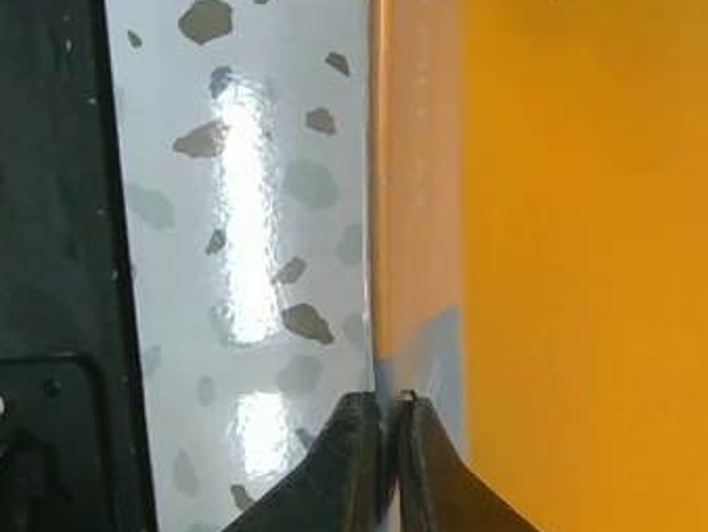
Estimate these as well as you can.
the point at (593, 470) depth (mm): 204
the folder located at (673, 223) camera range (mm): 218
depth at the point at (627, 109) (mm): 211
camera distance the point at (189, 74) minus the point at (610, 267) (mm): 89
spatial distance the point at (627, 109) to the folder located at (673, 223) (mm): 33
